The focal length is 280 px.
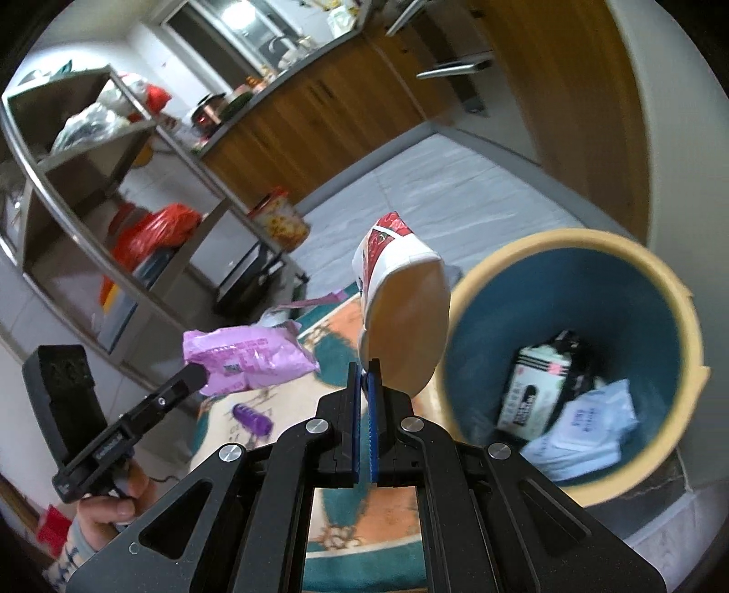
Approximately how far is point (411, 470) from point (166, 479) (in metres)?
0.833

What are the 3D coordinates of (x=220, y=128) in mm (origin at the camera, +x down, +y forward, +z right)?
(-1010, 1248, -844)

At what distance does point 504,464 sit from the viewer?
0.192 ft

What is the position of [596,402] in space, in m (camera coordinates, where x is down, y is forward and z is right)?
(0.115, 0.224, 0.265)

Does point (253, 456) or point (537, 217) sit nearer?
point (253, 456)

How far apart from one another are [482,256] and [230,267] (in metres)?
1.007

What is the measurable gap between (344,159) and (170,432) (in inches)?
61.81

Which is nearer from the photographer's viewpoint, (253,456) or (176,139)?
(253,456)

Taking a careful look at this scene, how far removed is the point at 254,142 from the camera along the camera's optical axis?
135.2cm

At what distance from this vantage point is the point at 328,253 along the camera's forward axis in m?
1.159

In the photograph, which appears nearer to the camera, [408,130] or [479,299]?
[479,299]

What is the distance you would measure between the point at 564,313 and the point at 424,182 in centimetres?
94.0

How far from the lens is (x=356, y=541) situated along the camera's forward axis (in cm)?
18.9

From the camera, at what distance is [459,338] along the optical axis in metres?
0.267

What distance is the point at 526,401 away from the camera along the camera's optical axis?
0.316 m

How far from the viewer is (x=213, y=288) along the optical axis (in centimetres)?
108.8

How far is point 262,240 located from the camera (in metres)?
0.966

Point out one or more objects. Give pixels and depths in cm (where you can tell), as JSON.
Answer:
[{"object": "black-and-white packet", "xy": [533, 387], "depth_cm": 31.2}, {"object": "paper bowl", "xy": [401, 315]}, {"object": "round waste bin", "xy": [687, 379]}, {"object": "pale blue tissue pack", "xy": [587, 433], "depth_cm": 18.6}]
